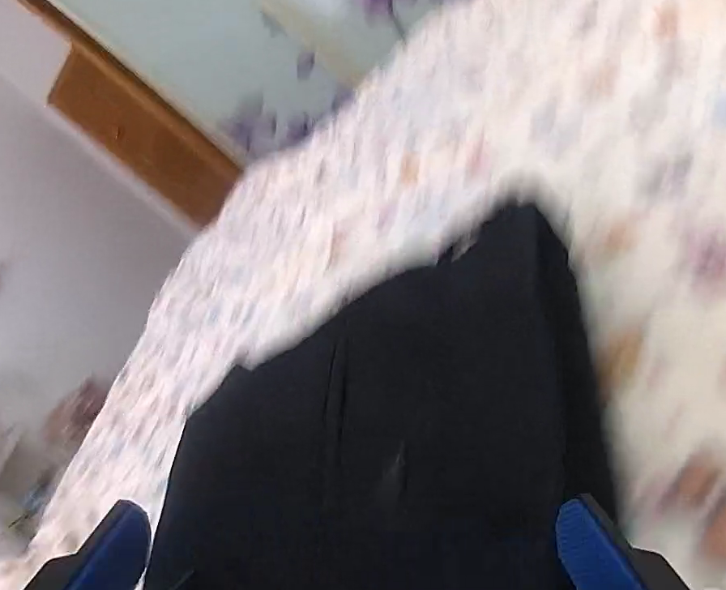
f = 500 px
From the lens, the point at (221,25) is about 203 cm away.
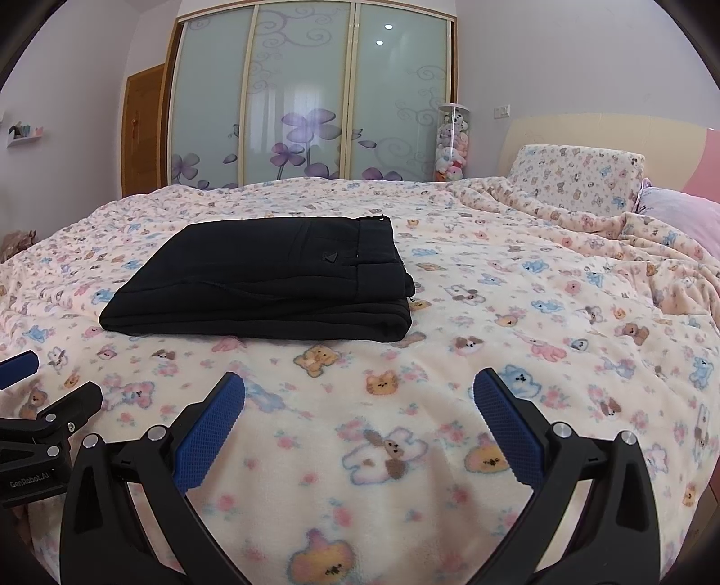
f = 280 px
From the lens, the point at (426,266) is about 36 cm away.
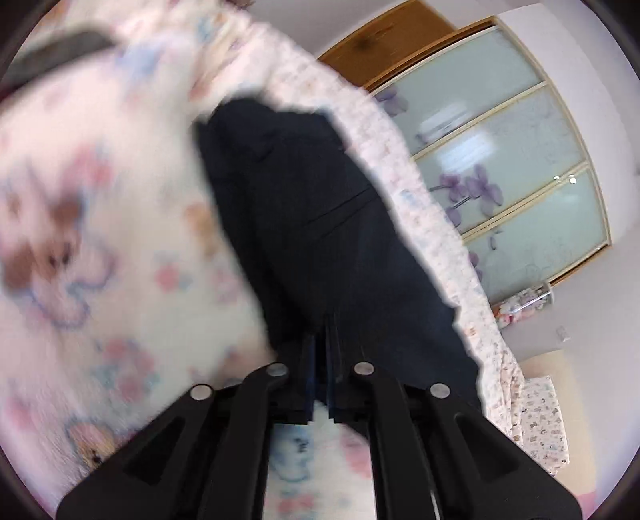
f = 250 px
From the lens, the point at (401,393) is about 6 cm away.
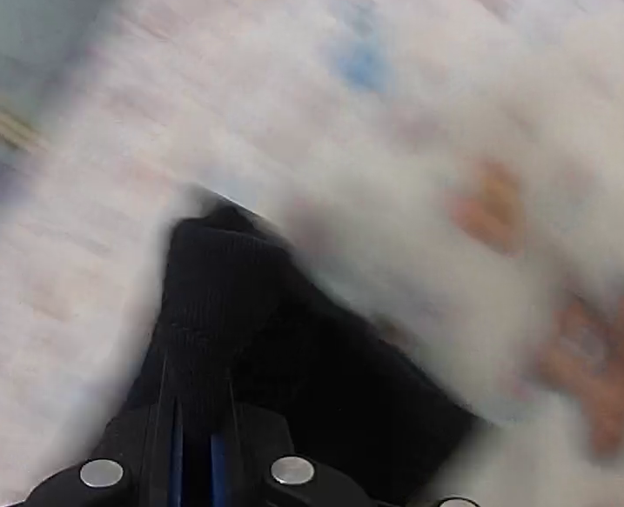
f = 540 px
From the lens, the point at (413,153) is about 17 cm away.
